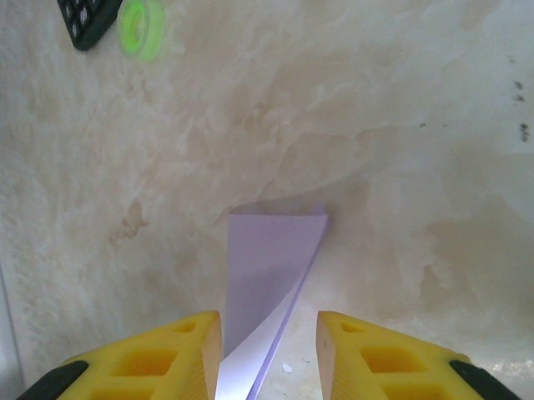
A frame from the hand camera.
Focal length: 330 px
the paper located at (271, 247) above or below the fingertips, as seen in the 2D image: above
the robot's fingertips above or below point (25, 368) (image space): above
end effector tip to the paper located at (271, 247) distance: 3.7 in
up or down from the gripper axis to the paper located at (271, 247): down
